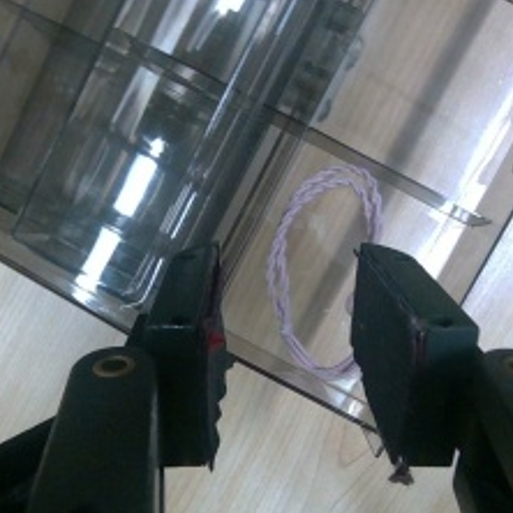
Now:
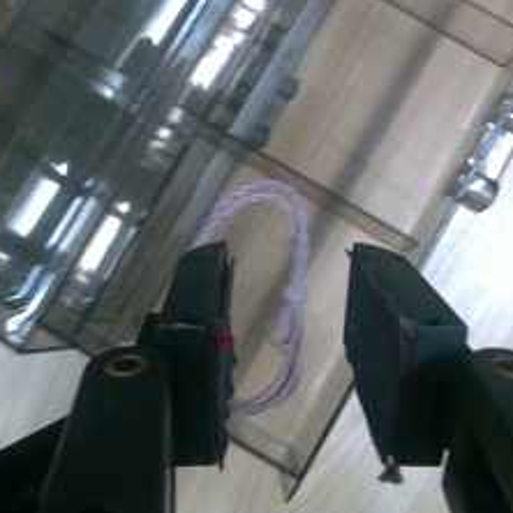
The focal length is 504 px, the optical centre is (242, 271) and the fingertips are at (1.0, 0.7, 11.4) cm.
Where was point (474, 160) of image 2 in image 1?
out of view
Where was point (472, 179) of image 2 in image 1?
out of view
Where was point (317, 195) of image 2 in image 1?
[390, 177]
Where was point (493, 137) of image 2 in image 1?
out of view
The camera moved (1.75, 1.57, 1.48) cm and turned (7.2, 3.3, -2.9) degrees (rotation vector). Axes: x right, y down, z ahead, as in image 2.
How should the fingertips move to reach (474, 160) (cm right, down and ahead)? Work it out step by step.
Same point in image 1: out of view, so can't triangulate
Estimated depth ≈ 14.2 cm
Right of the camera = (x - centre x) × depth / focal length = (474 - 242) × 14.2 / 504 = 6.5 cm
Down from the camera = (y - centre y) × depth / focal length = (160 - 271) × 14.2 / 504 = -3.1 cm
Offset = (right, down, depth) - fingertips = (6.5, -3.1, 14.2) - (1.0, 0.7, 11.4) = (5.5, -3.8, 2.8) cm
Would closing now pinch that exact spot? no
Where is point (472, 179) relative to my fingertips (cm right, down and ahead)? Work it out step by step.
Same point in image 1: out of view, so can't triangulate
Estimated depth ≈ 14.1 cm
Right of the camera = (x - centre x) × depth / focal length = (472 - 242) × 14.1 / 504 = 6.4 cm
Down from the camera = (y - centre y) × depth / focal length = (179 - 271) × 14.1 / 504 = -2.6 cm
Offset = (right, down, depth) - fingertips = (6.4, -2.6, 14.1) - (1.0, 0.7, 11.4) = (5.4, -3.3, 2.7) cm
Would closing now pinch that exact spot? no
